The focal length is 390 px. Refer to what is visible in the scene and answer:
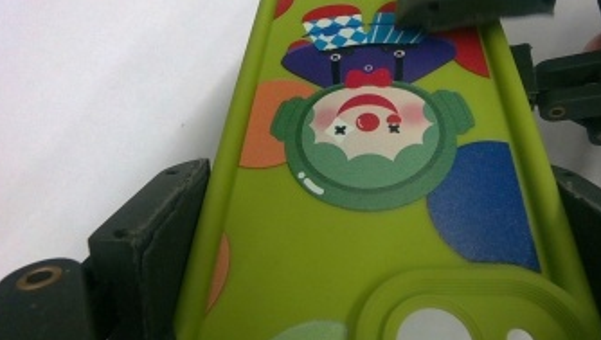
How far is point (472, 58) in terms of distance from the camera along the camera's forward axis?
91 millimetres

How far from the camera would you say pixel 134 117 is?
187 mm

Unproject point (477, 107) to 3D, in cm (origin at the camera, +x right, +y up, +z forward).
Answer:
(3.9, 1.4, 8.3)

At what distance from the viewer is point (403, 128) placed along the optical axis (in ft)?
0.272

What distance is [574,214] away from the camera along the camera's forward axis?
67 millimetres

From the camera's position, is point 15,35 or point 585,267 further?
point 15,35

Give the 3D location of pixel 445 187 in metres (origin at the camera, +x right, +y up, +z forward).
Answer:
(0.028, -0.003, 0.074)

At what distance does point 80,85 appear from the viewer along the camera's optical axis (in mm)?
195

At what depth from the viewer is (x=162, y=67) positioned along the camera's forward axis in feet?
0.649

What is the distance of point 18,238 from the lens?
168 mm

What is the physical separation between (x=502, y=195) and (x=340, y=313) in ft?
0.123

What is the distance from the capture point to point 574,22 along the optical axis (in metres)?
0.202

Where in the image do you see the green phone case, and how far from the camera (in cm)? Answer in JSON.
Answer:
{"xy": [369, 211], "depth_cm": 7.4}

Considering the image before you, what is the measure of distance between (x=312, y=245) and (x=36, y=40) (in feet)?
0.684

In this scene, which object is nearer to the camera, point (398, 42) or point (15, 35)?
point (398, 42)

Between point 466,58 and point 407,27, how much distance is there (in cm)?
1.8

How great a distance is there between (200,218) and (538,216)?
64 mm

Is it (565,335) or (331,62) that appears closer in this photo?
(565,335)
